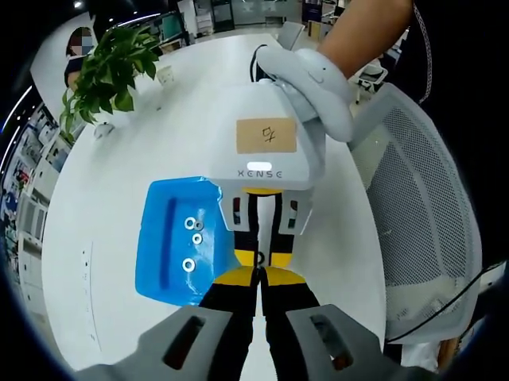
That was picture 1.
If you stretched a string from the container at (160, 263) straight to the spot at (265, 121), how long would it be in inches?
About 9.8 inches apart.
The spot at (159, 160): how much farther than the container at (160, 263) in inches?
Depth difference is 4.1 inches.
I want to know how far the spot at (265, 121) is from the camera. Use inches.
It's roughly 2.5 inches from the lens.
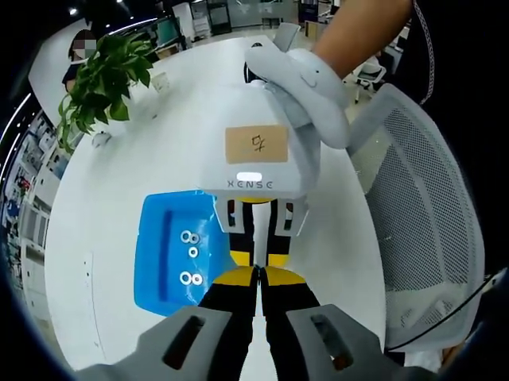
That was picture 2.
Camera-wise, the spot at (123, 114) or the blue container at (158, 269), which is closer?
Pretty sure it's the blue container at (158, 269).
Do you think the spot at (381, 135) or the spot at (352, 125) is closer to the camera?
The spot at (381, 135) is nearer.
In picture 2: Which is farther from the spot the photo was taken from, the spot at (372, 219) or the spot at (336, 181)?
That would be the spot at (336, 181).
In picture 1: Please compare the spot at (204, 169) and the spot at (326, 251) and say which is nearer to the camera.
Should be the spot at (326, 251).
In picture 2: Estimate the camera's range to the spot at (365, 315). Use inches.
That's 6.1 inches.
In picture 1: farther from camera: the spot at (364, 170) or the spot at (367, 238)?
The spot at (364, 170) is more distant.
